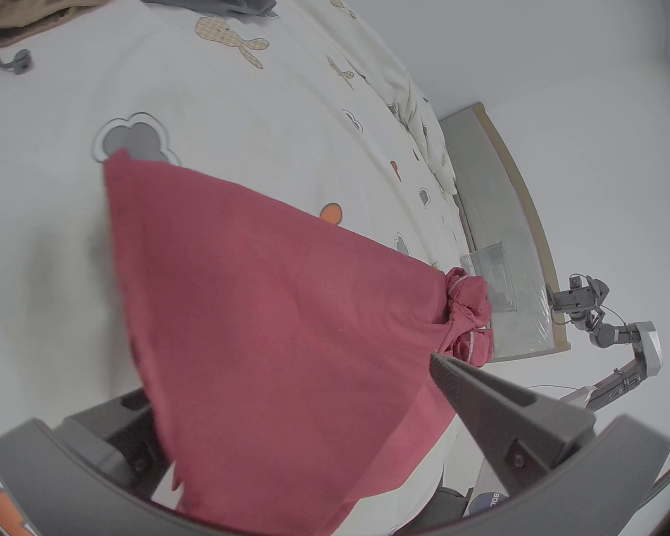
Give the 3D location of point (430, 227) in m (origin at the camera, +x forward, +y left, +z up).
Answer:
(0.439, -0.208, 0.086)

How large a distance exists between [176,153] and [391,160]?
0.358 meters

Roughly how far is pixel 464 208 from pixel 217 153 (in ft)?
4.211

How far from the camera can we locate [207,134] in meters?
0.100

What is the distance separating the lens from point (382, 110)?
43.3cm

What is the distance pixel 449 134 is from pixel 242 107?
5.007 feet

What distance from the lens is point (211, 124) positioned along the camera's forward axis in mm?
102

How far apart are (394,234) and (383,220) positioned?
0.095 feet

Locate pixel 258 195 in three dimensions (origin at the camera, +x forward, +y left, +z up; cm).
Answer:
(11.3, 4.4, 4.1)

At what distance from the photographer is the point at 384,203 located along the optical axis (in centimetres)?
27.3

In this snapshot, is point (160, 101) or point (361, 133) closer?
point (160, 101)

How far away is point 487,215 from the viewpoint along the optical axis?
979 millimetres

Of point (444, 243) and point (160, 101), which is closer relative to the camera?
point (160, 101)

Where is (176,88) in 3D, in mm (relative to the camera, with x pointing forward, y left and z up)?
(84, 97, 109)

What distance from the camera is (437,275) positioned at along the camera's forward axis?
31.0 centimetres

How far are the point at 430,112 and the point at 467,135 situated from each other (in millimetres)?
421

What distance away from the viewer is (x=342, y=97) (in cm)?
26.6

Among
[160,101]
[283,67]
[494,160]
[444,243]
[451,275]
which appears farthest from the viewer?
[494,160]

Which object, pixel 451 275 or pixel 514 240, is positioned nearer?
pixel 451 275

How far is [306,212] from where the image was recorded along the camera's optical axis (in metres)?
0.153

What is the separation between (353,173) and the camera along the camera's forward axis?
0.223 meters

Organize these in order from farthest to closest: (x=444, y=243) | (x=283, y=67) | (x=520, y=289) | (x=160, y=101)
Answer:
(x=520, y=289), (x=444, y=243), (x=283, y=67), (x=160, y=101)

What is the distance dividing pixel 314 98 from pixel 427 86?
121.6 cm
